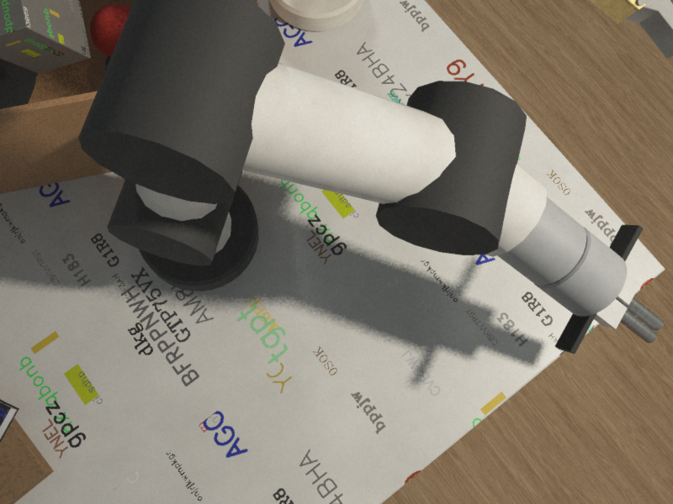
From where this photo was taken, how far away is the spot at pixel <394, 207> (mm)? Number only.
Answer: 546
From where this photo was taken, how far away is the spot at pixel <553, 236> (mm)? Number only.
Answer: 590
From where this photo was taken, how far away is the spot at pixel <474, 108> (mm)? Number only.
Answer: 550
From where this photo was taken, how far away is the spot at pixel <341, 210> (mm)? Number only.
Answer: 828
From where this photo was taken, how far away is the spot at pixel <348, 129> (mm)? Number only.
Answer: 487
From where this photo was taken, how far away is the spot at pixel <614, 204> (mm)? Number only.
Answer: 1780
